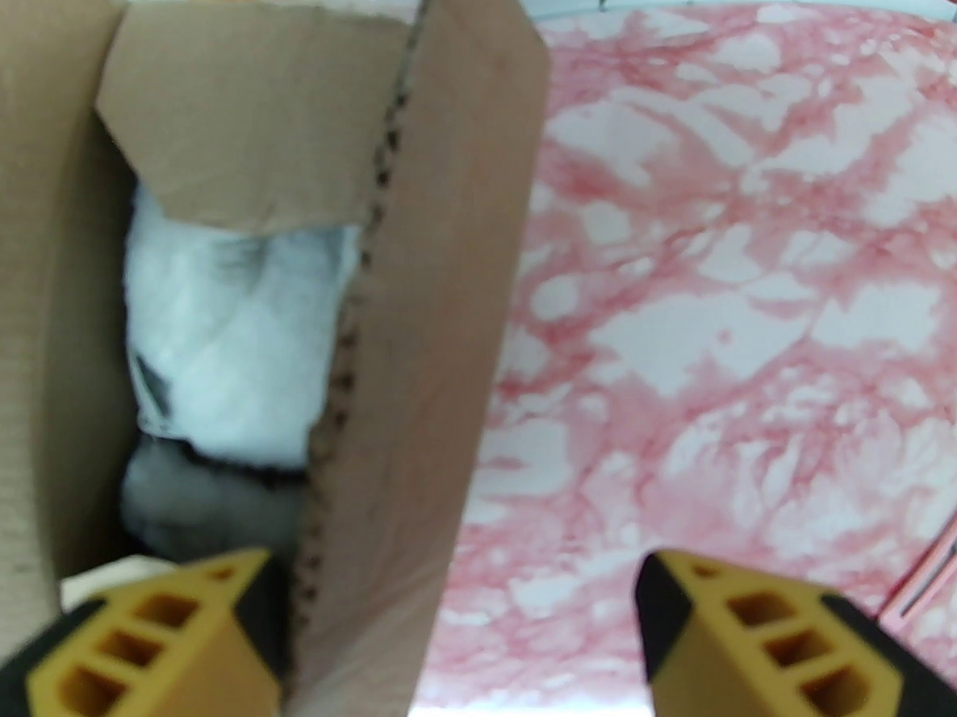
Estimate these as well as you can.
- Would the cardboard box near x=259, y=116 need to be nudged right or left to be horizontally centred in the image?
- right
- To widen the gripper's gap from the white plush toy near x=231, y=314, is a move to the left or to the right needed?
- right
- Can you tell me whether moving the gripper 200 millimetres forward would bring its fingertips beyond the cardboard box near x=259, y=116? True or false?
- true
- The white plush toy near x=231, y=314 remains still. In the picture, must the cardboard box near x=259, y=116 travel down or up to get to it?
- down
